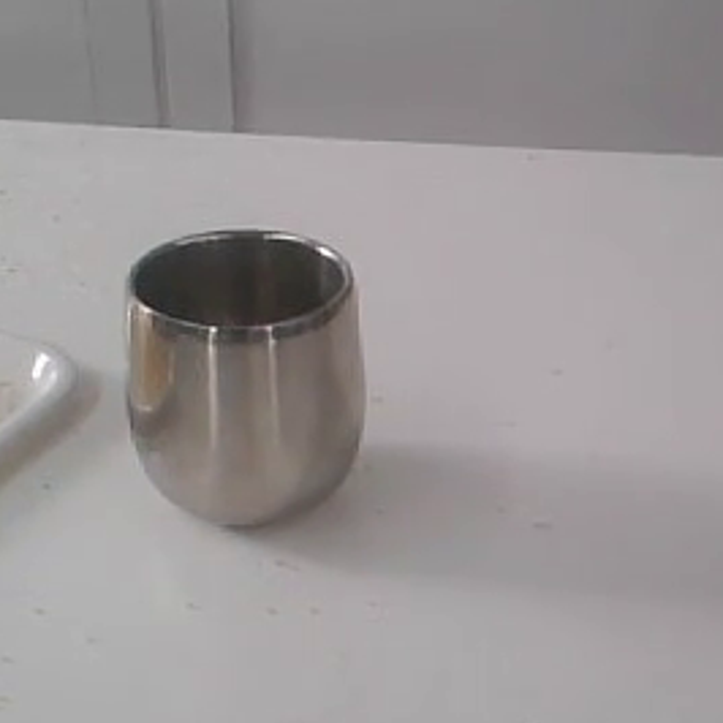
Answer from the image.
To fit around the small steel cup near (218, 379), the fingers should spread 7.9 cm.
